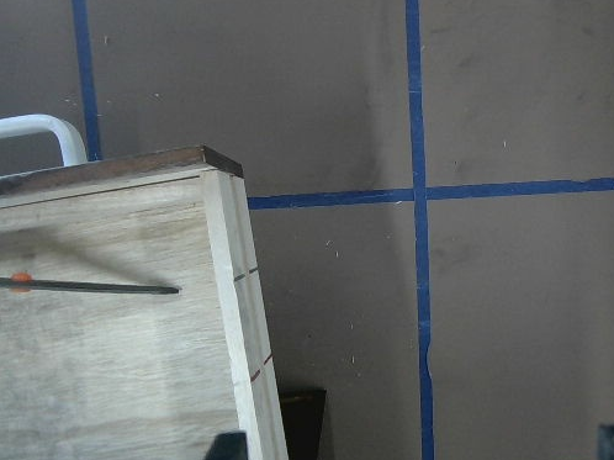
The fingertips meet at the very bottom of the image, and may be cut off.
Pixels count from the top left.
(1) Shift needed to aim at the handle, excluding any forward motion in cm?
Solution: 18.8cm left / 10.0cm up
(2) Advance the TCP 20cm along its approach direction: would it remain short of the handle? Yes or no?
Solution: no
